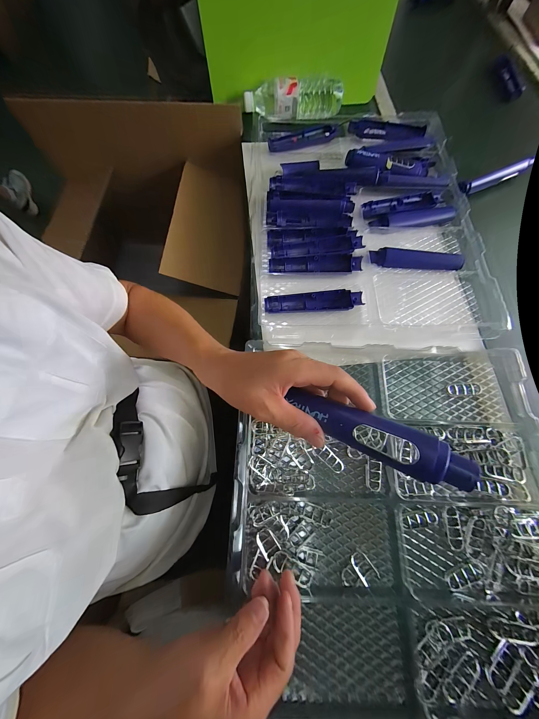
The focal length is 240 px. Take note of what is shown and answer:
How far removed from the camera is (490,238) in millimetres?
666

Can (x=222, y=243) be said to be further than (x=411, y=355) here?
Yes

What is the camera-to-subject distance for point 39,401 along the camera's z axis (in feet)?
0.740

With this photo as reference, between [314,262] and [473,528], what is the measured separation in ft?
1.526

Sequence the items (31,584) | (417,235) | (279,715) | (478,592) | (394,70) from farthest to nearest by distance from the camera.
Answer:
(394,70)
(417,235)
(478,592)
(279,715)
(31,584)

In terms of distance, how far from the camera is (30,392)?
0.218m

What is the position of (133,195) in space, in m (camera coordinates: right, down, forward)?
(-0.476, -0.572, 0.823)

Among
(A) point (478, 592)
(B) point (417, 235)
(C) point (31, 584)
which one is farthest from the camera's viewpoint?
(B) point (417, 235)

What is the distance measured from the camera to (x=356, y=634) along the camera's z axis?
0.930ft

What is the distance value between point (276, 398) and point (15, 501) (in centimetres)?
24.9

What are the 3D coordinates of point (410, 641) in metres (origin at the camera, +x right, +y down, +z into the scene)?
(0.167, 0.334, 0.280)

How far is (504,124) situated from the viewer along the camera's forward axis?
1.977ft

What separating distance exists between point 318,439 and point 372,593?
0.241m

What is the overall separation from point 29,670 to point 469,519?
47.9cm

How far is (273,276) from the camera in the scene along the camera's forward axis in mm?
439

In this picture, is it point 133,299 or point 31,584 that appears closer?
point 31,584

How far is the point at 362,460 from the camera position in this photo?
1.130 feet

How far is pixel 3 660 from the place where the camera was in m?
0.169

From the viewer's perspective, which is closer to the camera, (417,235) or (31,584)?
(31,584)

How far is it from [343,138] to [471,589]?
2.818 ft

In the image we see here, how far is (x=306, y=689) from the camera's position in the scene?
0.266 metres

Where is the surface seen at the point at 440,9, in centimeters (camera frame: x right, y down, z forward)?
(60.4, -123.6, 83.3)

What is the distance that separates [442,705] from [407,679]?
3.7cm
